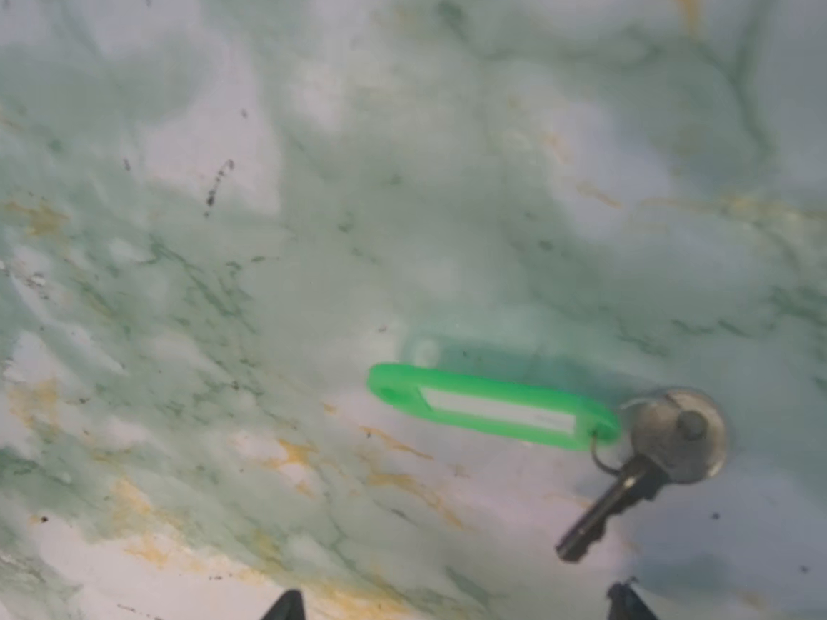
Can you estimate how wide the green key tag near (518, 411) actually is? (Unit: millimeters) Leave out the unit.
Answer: 10
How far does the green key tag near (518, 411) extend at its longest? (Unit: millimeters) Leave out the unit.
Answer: 51
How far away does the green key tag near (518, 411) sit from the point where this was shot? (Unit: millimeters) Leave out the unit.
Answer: 91
